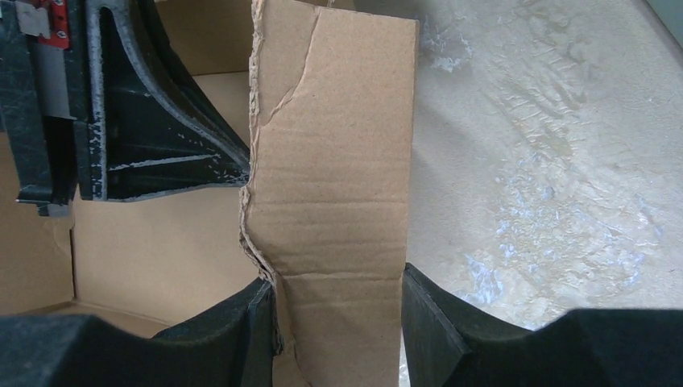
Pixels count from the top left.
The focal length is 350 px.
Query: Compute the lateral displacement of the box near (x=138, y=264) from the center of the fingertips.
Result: 15.9cm to the left
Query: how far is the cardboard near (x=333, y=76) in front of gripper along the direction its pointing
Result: About 2.9cm
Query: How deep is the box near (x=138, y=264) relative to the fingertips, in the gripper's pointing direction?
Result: About 6.5cm
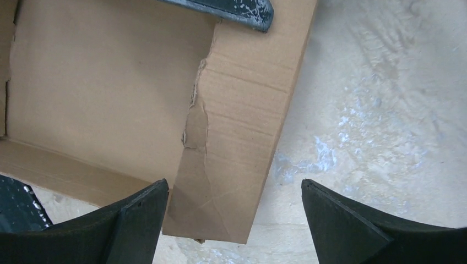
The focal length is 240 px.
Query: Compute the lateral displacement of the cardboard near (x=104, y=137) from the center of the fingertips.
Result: 13.4cm to the left
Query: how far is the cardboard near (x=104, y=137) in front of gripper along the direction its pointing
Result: About 8.2cm
